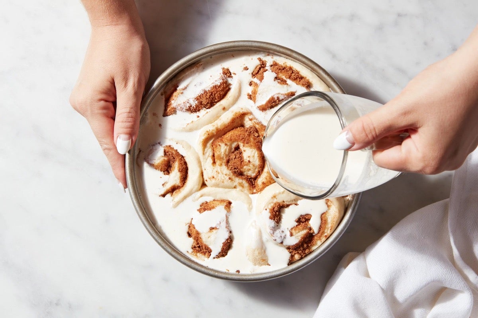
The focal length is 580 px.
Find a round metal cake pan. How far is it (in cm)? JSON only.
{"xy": [133, 153], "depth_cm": 60.8}
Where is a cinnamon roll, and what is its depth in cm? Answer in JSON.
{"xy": [234, 152], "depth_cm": 60.2}
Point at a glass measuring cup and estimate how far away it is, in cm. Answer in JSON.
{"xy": [315, 147], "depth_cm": 53.5}
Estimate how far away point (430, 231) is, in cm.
63.8
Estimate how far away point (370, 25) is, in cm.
67.9
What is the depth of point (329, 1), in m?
0.681
